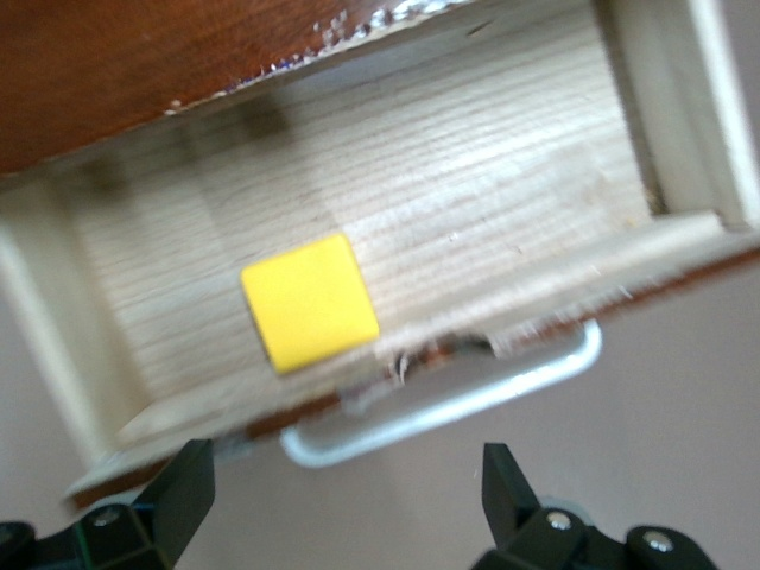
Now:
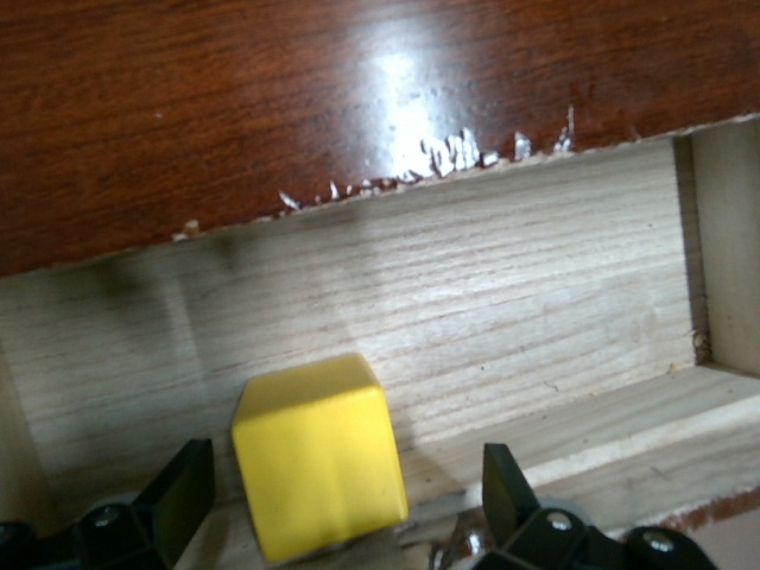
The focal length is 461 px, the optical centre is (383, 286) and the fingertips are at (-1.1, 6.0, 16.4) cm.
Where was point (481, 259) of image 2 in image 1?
[435, 147]
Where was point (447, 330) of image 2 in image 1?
[415, 210]
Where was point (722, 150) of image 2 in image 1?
[637, 14]
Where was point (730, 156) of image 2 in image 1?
[644, 18]
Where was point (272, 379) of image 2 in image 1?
[277, 258]
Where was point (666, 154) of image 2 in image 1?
[591, 32]
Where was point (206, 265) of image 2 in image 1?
[220, 180]
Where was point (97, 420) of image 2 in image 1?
[160, 305]
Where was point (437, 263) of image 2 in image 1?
[398, 155]
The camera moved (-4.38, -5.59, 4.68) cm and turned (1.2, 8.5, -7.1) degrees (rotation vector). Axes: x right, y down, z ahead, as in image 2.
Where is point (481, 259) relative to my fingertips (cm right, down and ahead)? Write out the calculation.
In image 1: (435, 147)
Lens distortion: small
Without the rotation = (435, 147) rotated by (-1.2, -8.5, 7.1) degrees = (382, 162)
Parallax in x = 382 − 481 = -99 px
Pixels from centre = 382 − 383 = -1 px
Depth = (focal length × move right − pixels from centre × move ahead) / parallax = (461 × (-4.38) − (-1) × 4.68) / (-99) = (-2019.18 − (-4.68)) / (-99) = -2014.5 / (-99) = 20.3 cm
Right of the camera = (x − centre x) × depth / focal length = (481 − 383) × 20.3 / 461 = 4.3 cm
Down from the camera = (y − centre y) × depth / focal length = (259 − 286) × 20.3 / 461 = -1.2 cm
From the fingertips = (right, down, depth) − fingertips = (4.3, -1.2, 20.3) − (-1.1, 6.0, 16.4) = (5.4, -7.2, 3.9) cm
If I closed now, would that point be between the fingertips? no
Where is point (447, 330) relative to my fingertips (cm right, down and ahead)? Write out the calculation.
In image 1: (415, 210)
Lens distortion: small
Without the rotation = (415, 210) rotated by (-1.2, -8.5, 7.1) degrees = (355, 220)
Parallax in y = 220 − 330 = -110 px
Pixels from centre = 220 − 286 = -66 px
Depth = (focal length × move down − pixels from centre × move ahead) / parallax = (461 × (-5.59) − (-66) × 4.68) / (-110) = (-2576.99 − (-308.88)) / (-110) = -2268.11 / (-110) = 20.6 cm
Right of the camera = (x − centre x) × depth / focal length = (447 − 383) × 20.6 / 461 = 2.9 cm
Down from the camera = (y − centre y) × depth / focal length = (330 − 286) × 20.6 / 461 = 2.0 cm
From the fingertips = (right, down, depth) − fingertips = (2.9, 2.0, 20.6) − (-1.1, 6.0, 16.4) = (4.0, -4.0, 4.2) cm
If I closed now, would that point be between the fingertips? no
